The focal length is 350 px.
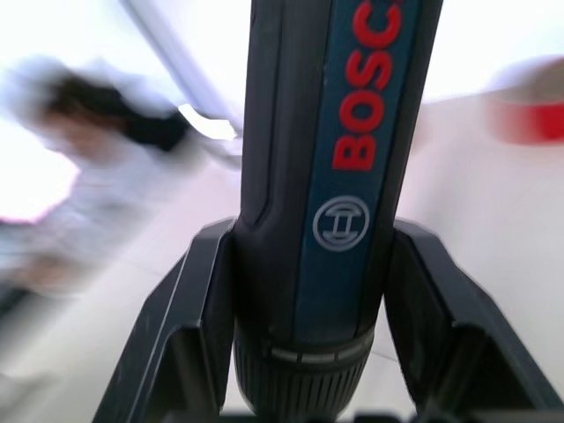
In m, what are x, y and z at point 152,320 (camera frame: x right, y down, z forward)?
(-0.022, 0.020, 0.060)

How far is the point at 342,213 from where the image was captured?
65 mm

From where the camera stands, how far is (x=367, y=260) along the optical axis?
7.2 centimetres

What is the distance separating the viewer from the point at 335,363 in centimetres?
8.0

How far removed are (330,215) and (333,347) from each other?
0.033 m

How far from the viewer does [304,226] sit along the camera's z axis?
6.5cm

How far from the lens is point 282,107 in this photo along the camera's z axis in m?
0.061

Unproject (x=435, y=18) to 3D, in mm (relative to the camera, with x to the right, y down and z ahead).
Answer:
(28, -34, 61)

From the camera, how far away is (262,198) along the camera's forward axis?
0.068 metres

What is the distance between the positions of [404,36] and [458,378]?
0.061m

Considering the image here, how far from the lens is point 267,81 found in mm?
63

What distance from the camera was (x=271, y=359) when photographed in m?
0.081

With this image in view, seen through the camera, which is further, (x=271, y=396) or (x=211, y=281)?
(x=271, y=396)

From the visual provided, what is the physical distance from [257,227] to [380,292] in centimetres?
3.4

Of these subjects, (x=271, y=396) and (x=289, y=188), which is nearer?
(x=289, y=188)

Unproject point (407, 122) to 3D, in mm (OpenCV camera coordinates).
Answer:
(24, -16, 64)

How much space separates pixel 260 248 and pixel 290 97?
30mm

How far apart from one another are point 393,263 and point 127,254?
2.455ft

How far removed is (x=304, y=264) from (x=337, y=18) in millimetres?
44

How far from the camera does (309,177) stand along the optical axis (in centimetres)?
6.2

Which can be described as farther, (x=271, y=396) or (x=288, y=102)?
(x=271, y=396)
